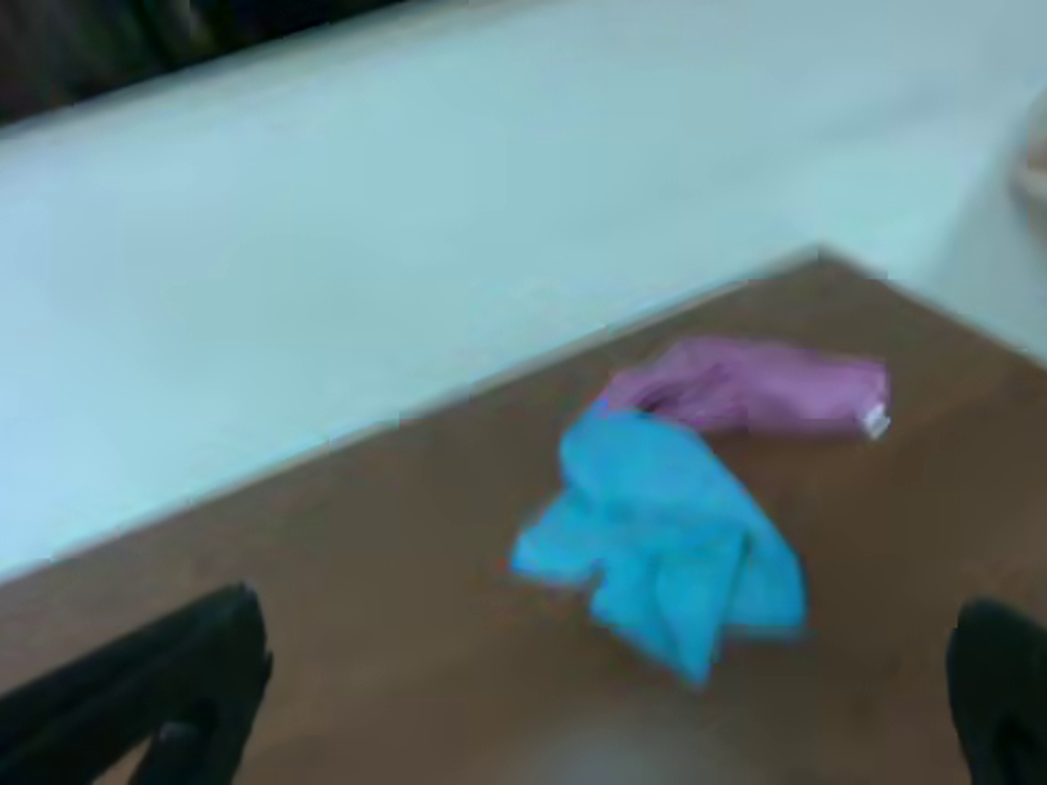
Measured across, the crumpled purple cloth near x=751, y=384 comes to 8.3 cm.
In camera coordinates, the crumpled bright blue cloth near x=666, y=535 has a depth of 54.5 cm.
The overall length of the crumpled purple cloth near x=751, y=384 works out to 25.4 cm.
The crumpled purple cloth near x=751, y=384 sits 64.0 cm from the camera.
